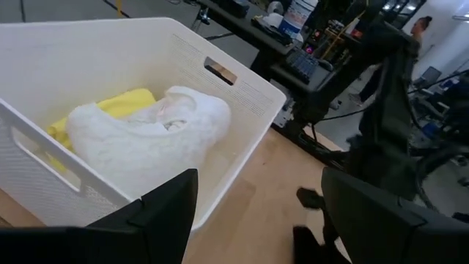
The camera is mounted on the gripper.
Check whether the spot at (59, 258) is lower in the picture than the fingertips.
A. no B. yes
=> B
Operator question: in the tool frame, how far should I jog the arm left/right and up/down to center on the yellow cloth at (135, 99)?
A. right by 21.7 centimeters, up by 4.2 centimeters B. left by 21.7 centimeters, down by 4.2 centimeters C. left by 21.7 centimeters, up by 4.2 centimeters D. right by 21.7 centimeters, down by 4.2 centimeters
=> B
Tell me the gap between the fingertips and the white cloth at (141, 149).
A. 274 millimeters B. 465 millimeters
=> A
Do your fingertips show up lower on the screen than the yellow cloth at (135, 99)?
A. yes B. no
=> A
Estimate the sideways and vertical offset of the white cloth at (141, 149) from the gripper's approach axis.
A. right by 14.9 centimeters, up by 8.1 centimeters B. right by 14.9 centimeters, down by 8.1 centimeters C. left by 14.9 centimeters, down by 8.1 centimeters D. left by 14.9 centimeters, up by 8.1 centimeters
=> C
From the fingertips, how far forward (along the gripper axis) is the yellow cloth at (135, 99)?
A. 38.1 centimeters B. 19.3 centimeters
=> A
